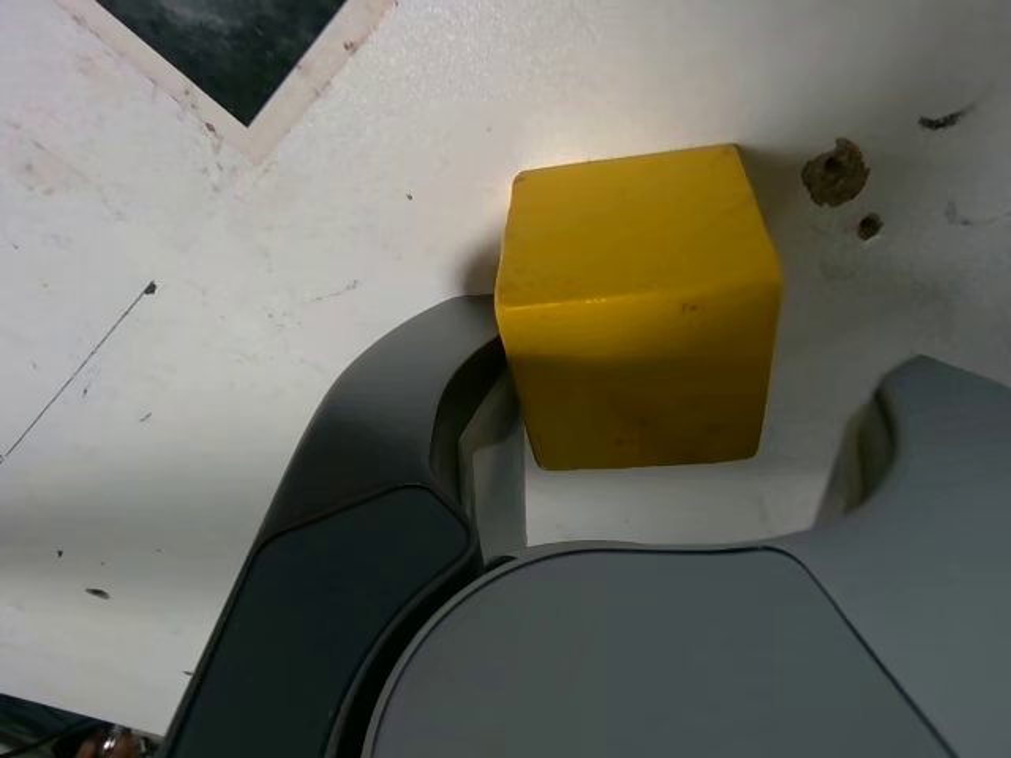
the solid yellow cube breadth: 1.5 in
